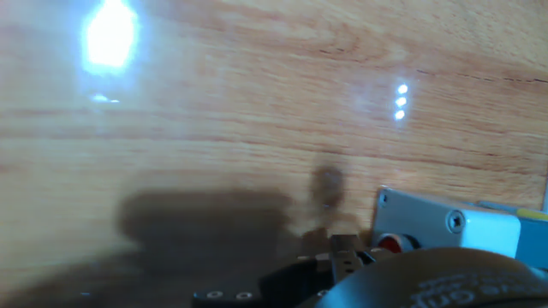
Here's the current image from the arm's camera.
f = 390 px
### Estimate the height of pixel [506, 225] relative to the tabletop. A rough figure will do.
It's 8 centimetres up.

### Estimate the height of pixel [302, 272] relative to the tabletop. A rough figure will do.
It's 11 centimetres up.

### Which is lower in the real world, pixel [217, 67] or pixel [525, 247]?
It's pixel [217, 67].

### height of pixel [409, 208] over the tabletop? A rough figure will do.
It's 4 centimetres up.

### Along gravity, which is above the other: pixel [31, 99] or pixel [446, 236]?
It's pixel [446, 236].

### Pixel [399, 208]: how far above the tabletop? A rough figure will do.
Its height is 3 centimetres.

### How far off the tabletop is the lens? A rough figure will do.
It's 22 centimetres up.

